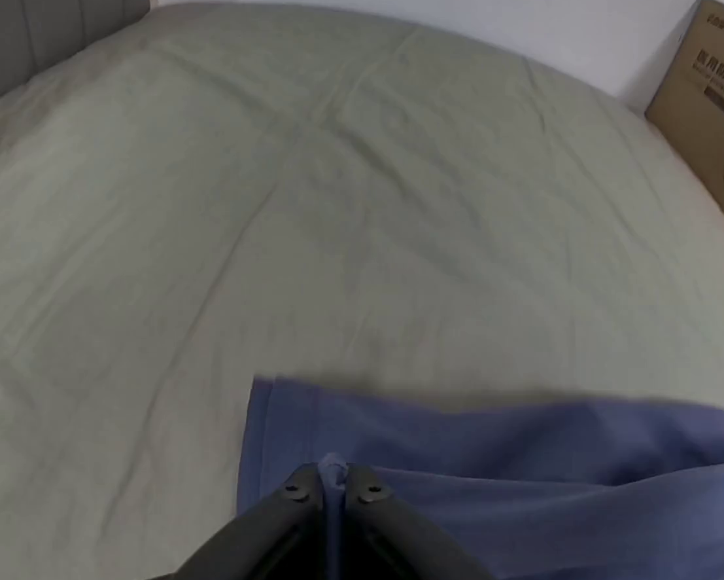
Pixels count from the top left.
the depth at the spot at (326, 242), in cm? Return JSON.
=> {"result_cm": 25.3}
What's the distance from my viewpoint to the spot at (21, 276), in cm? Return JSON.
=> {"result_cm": 18.8}
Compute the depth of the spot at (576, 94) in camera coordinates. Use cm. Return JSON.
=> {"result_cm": 70.1}
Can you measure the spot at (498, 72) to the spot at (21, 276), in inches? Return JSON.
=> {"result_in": 31.0}
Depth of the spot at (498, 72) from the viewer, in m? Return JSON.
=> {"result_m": 0.621}
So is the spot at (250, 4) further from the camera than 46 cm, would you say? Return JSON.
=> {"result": true}
